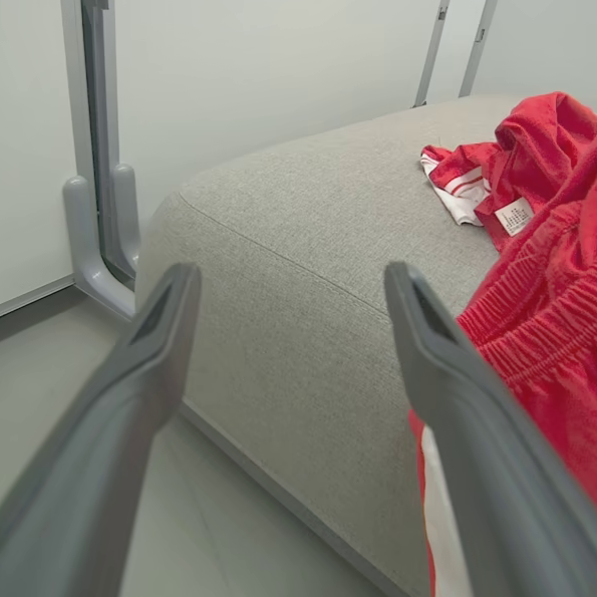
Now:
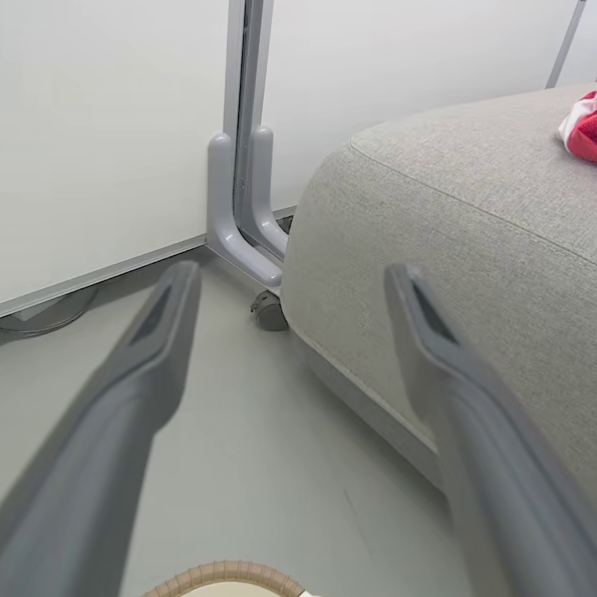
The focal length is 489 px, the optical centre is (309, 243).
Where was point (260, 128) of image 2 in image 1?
[119, 167]
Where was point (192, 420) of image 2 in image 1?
hidden
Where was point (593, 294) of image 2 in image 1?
[359, 327]
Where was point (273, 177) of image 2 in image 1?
[139, 211]
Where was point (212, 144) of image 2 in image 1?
[67, 188]
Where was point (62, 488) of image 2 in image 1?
on the gripper
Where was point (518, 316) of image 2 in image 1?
[306, 349]
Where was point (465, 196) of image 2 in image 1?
[265, 241]
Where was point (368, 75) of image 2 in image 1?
[230, 107]
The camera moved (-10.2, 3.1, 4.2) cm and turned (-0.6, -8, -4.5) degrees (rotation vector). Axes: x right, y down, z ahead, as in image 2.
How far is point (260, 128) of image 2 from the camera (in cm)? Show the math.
In image 1: (119, 167)
Lens distortion: small
With the camera's turn undone = (119, 167) rotated by (0.6, 8, 4.5) degrees = (200, 154)
Disparity in x = 200 - 260 = -60 px
Pixels from centre = 200 - 309 = -109 px
Depth = (focal length * move right - pixels from centre * move ahead) / disparity = (489 * (-10.2) - (-109) * 4.2) / (-60) = (-4987.8 - (-457.8)) / (-60) = -4530 / (-60) = 75.5 cm
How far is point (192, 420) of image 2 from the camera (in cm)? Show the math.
In image 1: hidden, so can't triangulate
Estimated depth ~ 57.0 cm
